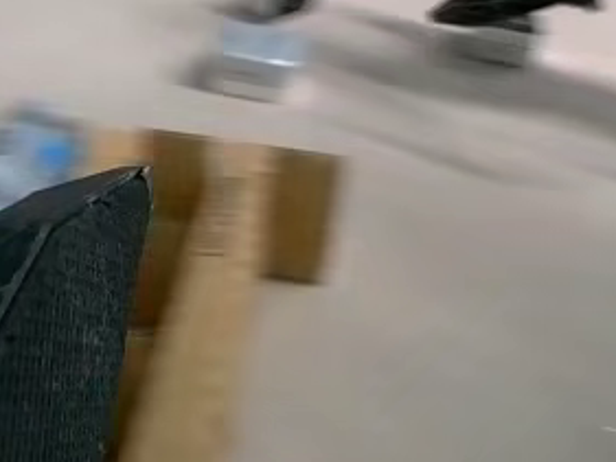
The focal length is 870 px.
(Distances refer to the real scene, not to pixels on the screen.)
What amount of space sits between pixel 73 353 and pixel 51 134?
0.691 feet

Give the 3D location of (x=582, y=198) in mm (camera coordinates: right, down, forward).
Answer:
(119, -14, 373)

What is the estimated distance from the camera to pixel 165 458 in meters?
0.193

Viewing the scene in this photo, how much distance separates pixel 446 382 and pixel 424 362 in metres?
0.010

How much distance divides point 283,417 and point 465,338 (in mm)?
71

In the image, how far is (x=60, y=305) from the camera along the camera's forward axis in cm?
7.9

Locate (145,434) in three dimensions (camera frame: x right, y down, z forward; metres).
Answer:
(-0.035, 0.044, 0.198)

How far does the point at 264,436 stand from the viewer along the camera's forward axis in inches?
9.94

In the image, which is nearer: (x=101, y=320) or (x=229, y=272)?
(x=101, y=320)

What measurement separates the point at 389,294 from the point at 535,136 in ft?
0.493

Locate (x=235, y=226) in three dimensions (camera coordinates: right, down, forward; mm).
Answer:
(-21, -2, 257)

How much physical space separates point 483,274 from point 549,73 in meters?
0.196

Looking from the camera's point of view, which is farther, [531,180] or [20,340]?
[531,180]

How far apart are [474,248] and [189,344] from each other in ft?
0.499

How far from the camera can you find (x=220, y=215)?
10.26 inches

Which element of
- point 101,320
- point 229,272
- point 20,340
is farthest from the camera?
point 229,272

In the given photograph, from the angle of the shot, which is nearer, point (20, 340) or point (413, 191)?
point (20, 340)

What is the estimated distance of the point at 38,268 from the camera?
7.5 centimetres

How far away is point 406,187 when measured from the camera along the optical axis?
36.7 centimetres

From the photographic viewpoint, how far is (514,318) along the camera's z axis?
30.5 centimetres

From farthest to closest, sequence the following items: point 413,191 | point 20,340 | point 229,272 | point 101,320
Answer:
point 413,191 → point 229,272 → point 101,320 → point 20,340

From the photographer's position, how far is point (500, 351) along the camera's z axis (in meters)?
0.291

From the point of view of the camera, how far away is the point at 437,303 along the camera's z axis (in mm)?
307
